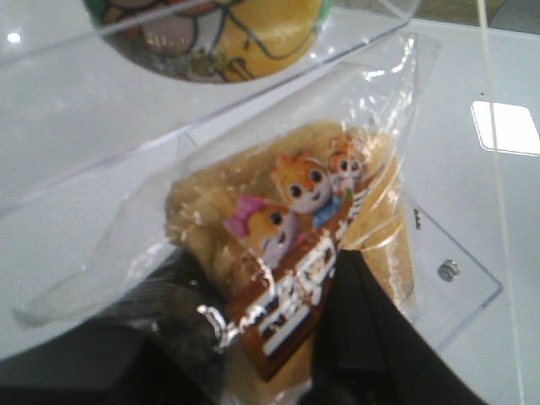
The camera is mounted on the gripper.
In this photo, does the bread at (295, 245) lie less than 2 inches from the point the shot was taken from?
No
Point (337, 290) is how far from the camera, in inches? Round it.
~4 inches
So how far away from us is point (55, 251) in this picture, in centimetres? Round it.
~27 centimetres
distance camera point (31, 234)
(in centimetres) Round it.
~28 centimetres
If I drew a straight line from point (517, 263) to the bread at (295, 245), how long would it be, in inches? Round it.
~11 inches
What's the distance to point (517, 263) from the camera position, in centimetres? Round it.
~31 centimetres
